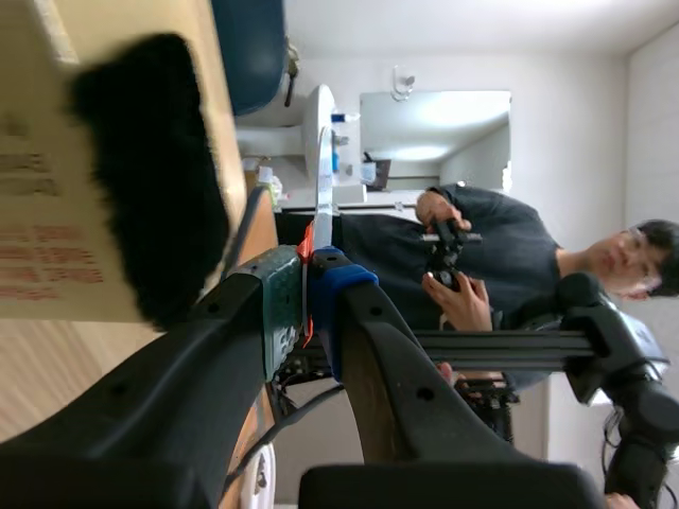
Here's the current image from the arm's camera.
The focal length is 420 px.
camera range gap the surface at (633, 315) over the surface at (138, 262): 2.13 m.
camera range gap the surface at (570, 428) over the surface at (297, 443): 0.46 m.
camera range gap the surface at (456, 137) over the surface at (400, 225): 1.85 m.
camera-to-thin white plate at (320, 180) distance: 0.16 m.
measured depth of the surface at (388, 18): 1.98 m.
